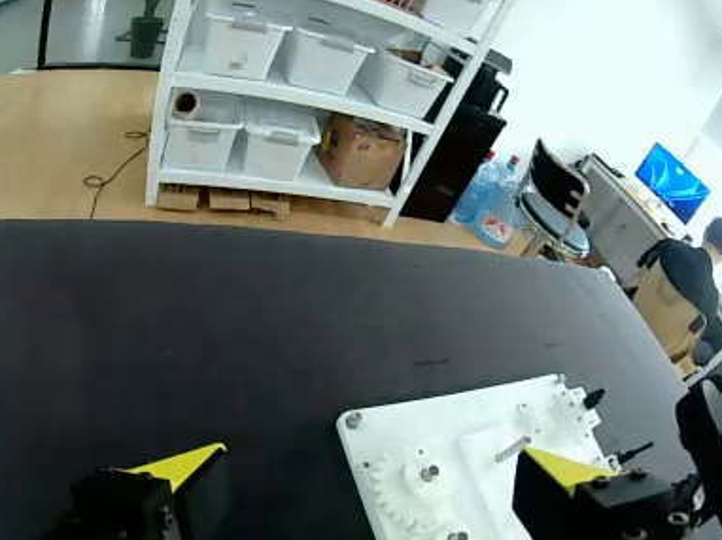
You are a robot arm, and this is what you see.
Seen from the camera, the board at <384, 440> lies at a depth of 0.287 m.
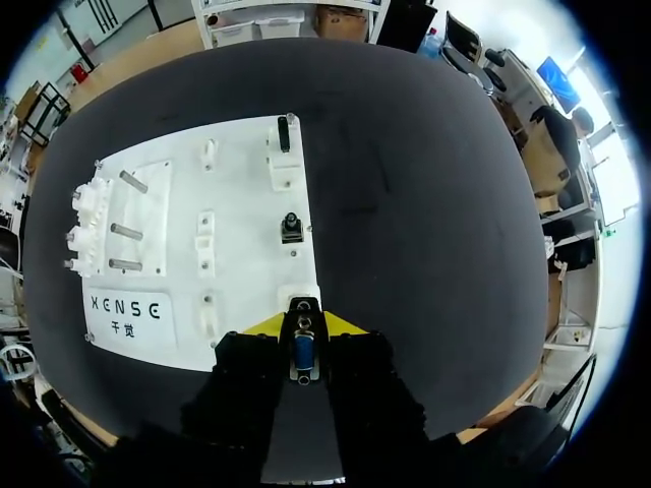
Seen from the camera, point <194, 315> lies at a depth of 0.161 m.
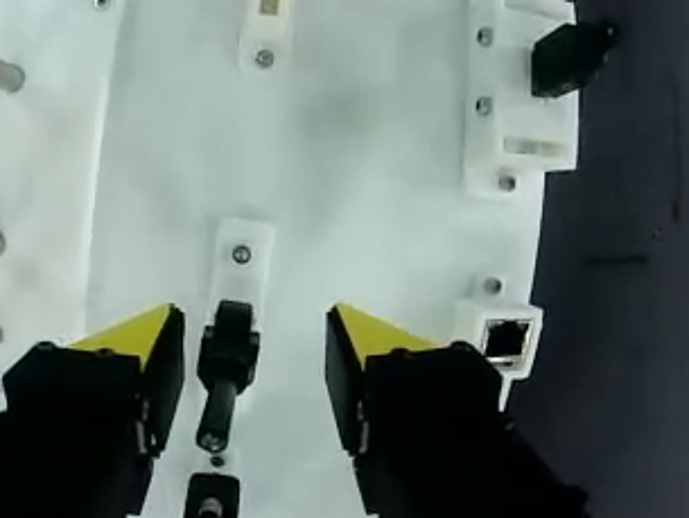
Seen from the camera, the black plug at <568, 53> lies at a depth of 0.099 m.
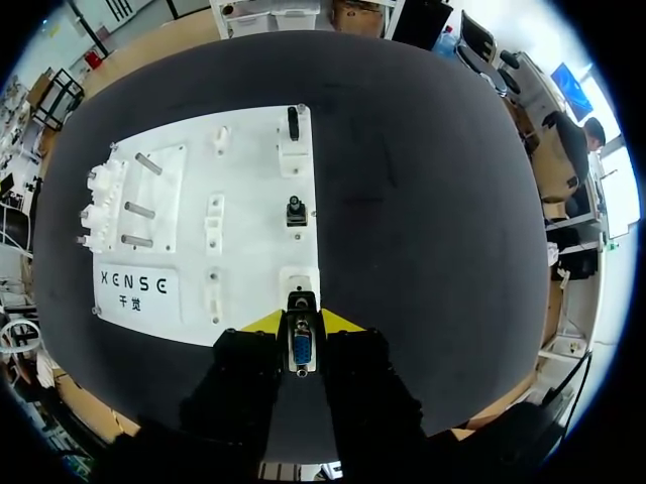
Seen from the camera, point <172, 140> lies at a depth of 0.198 m.
